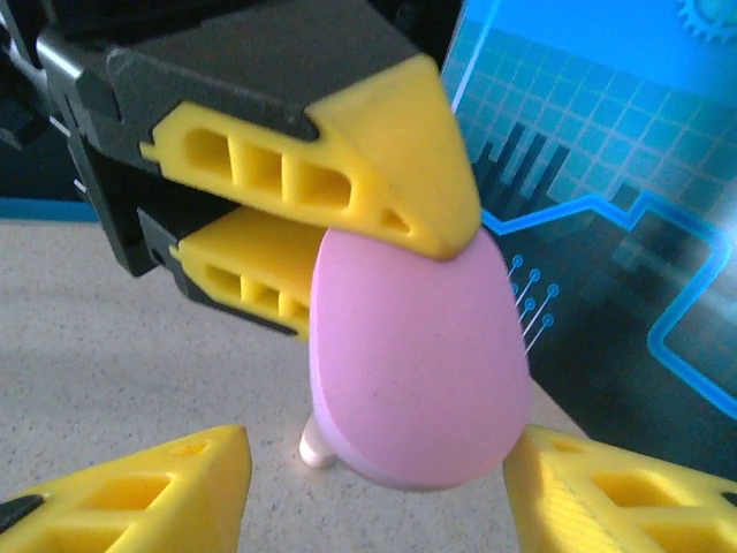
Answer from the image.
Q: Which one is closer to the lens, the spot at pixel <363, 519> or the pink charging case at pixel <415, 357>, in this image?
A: the pink charging case at pixel <415, 357>
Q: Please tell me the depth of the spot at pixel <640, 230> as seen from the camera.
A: about 53.5 centimeters
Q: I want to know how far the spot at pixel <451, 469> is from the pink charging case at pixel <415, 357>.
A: about 1.9 centimeters
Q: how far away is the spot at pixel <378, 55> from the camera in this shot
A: about 8.3 centimeters
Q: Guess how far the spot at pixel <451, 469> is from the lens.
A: about 7.2 centimeters
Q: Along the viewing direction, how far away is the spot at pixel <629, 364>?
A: about 54.8 centimeters
